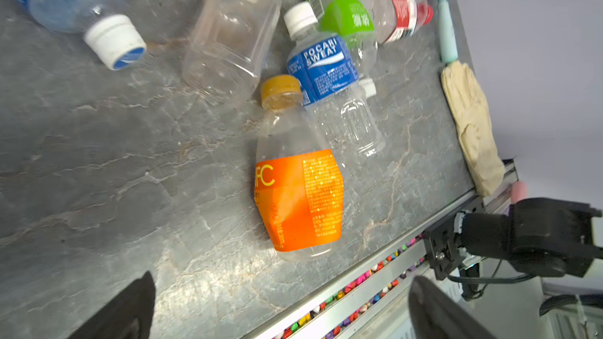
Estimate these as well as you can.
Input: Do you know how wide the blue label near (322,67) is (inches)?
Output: 2.2
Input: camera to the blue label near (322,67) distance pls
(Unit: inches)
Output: 10.1
